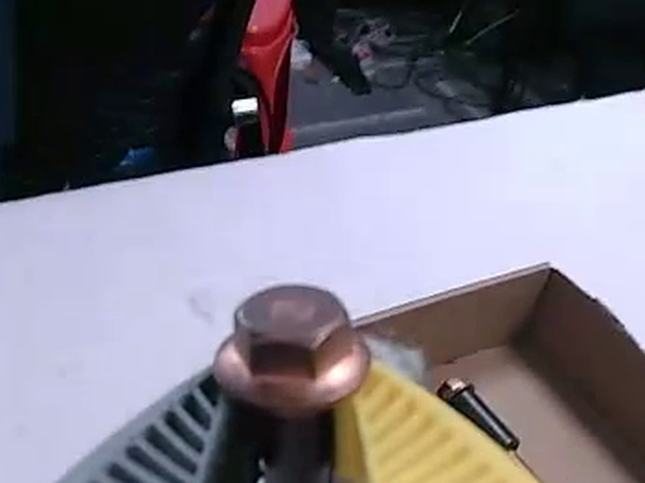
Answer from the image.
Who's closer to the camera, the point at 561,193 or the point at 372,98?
point at 561,193
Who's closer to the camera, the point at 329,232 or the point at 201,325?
point at 201,325
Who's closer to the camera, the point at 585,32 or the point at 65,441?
point at 65,441
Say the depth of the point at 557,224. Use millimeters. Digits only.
702
